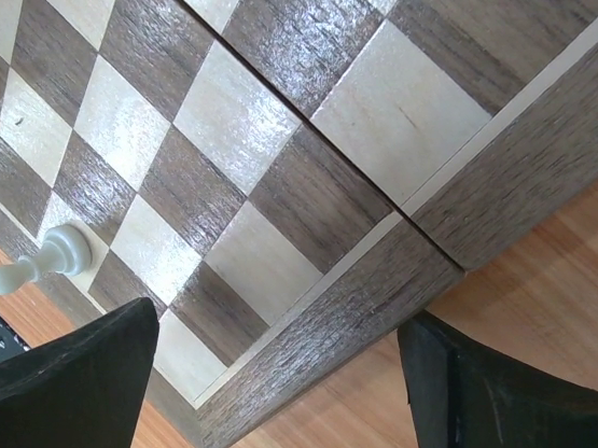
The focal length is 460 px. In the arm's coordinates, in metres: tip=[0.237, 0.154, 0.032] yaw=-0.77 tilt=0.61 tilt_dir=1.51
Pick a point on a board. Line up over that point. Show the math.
Board: at (273, 183)
Spot straight below the gripper: (275, 311)
Error right in the image ≈ 0.004 m
Error up in the image ≈ 0.044 m
Image right, in the arm's axes = (cos(yaw), sin(yaw)) = (cos(-0.77), sin(-0.77)) = (0.718, -0.696)
Image up, in the arm's axes = (-sin(yaw), cos(yaw)) = (0.696, 0.718)
Move = error right × image right + error up × image up = 0.004 × (0.718, -0.696) + 0.044 × (0.696, 0.718) = (0.033, 0.029) m
New position = tip + move = (0.237, 0.154) + (0.033, 0.029) = (0.270, 0.183) m
Length of the move = √(0.033² + 0.029²) = 0.044 m
Lined up before moving (within 0.02 m)? 0.044 ≥ 0.02, so no
